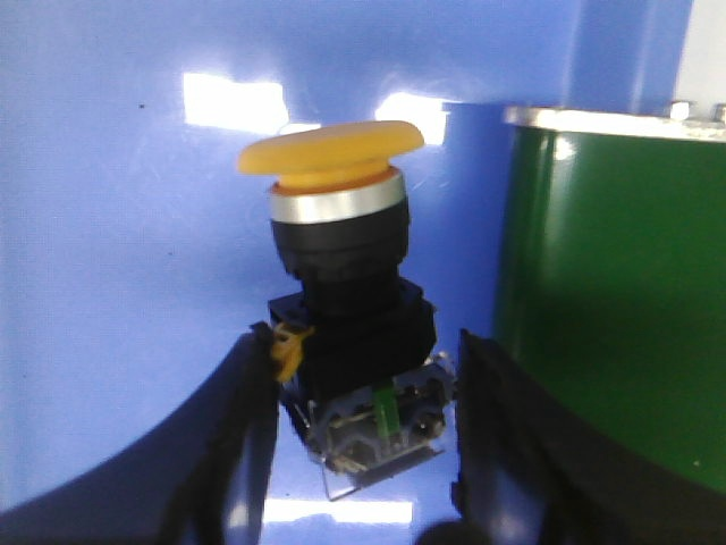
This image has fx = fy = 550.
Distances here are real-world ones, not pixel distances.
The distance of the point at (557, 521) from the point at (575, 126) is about 10.3 cm.
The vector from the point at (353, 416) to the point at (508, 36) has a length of 14.4 cm.
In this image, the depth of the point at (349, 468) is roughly 12.5 cm.
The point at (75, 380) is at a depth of 23.3 cm.
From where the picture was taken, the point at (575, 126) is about 14.6 cm away.
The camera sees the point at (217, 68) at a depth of 20.2 cm.
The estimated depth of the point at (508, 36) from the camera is 19.7 cm.
